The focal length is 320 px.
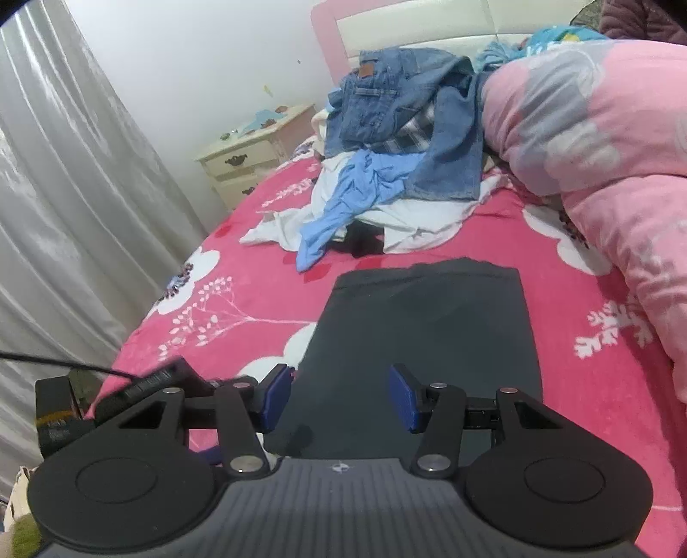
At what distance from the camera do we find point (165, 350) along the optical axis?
505mm

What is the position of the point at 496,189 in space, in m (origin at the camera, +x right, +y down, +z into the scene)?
(0.267, -0.183, 0.493)

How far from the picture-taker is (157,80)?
3.675 ft

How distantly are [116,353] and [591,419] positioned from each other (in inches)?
63.48

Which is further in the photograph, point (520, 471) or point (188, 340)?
point (188, 340)

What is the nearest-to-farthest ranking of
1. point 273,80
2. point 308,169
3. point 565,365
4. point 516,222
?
point 565,365
point 516,222
point 308,169
point 273,80

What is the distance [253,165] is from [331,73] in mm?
557

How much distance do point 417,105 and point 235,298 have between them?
500mm

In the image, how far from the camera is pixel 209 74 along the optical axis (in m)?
1.24

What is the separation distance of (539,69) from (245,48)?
151.7 cm

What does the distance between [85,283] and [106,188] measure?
1.390ft

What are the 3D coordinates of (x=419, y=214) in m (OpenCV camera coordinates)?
(0.125, -0.130, 0.500)

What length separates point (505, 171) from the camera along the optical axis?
0.52 meters

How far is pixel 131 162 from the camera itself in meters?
1.17

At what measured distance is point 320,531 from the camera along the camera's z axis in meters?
0.04

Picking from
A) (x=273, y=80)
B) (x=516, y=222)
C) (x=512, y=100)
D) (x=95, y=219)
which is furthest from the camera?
(x=273, y=80)

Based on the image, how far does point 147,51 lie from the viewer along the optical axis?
994 mm

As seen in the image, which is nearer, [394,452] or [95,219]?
[394,452]

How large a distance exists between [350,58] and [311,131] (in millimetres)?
411

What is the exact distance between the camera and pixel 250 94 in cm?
141.9

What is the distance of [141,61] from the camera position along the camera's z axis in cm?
101.1

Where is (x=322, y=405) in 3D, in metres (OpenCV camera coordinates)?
(-0.021, 0.119, 0.328)

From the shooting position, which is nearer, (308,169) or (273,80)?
(308,169)
